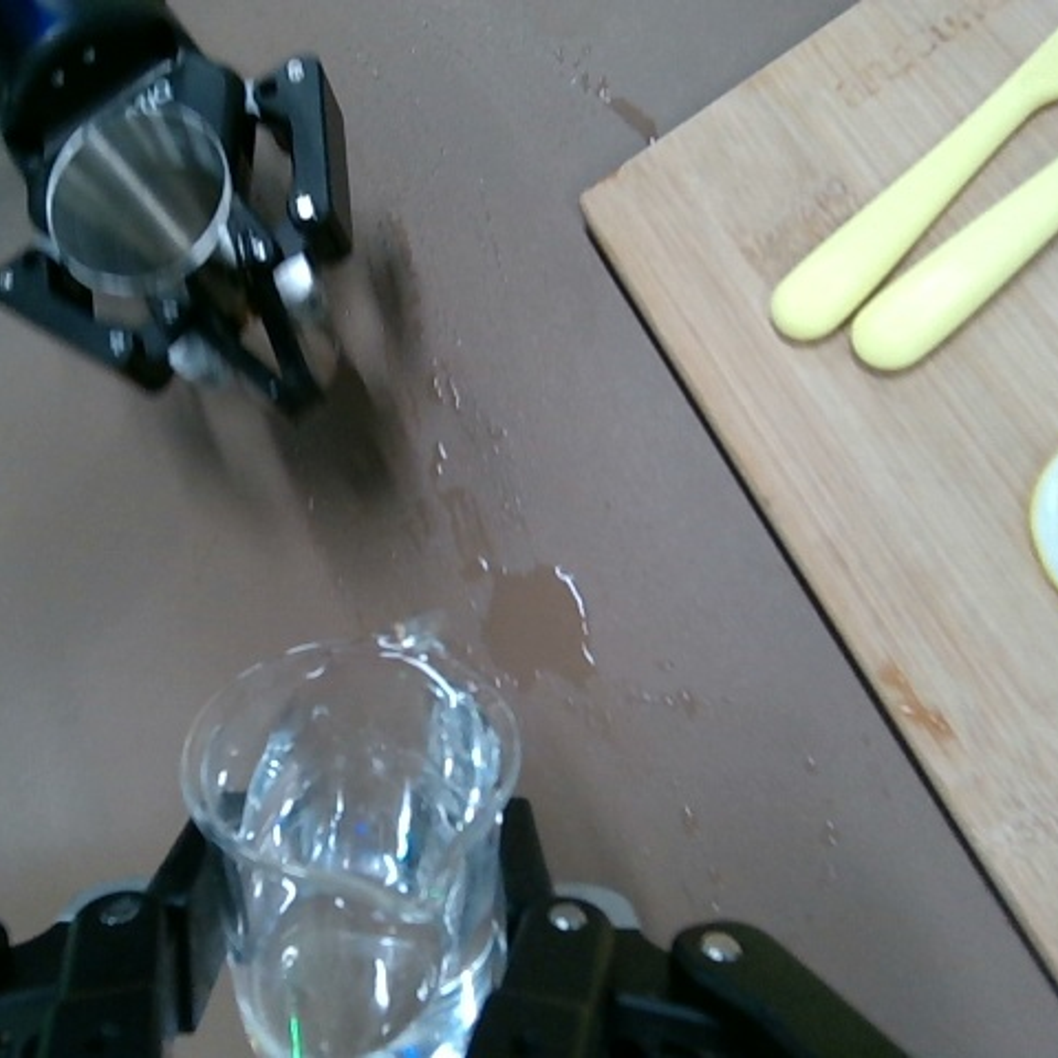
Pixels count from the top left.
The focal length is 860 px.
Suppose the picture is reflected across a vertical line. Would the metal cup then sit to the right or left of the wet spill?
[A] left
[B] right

B

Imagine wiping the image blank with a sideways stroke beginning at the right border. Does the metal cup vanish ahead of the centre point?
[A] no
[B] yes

A

